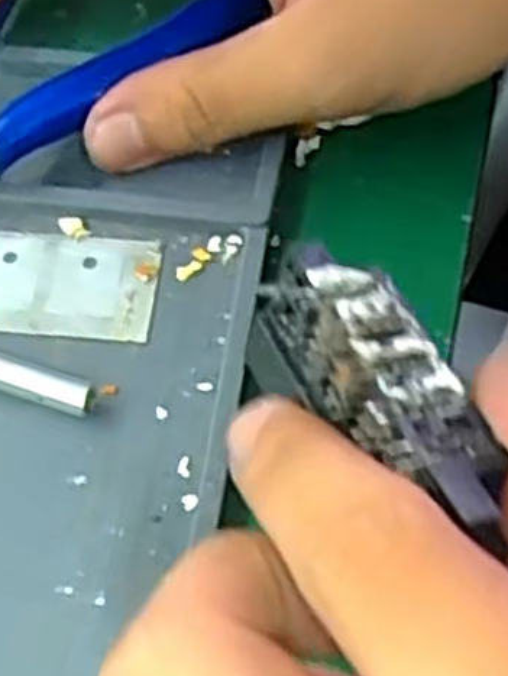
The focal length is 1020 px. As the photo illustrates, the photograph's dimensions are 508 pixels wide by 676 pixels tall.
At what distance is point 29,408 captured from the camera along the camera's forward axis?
0.21 metres

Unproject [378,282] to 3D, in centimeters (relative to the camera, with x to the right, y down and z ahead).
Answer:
(1.8, -0.8, 15.7)

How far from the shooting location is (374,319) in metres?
0.15

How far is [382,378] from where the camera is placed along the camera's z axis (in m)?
0.14

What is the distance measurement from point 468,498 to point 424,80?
129 millimetres

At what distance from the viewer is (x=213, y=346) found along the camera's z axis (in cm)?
22.2

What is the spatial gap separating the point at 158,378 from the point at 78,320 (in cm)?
2.4

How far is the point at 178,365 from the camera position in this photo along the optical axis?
220 millimetres

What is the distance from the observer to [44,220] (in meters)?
0.24

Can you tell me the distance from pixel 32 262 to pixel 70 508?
64 millimetres

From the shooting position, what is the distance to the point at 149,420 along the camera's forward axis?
0.21m

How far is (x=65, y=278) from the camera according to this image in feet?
0.76

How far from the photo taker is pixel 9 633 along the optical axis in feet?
0.60

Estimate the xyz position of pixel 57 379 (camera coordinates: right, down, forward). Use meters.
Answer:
(-0.041, 0.009, 0.211)

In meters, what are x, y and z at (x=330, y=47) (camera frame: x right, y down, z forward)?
(0.015, -0.059, 0.223)
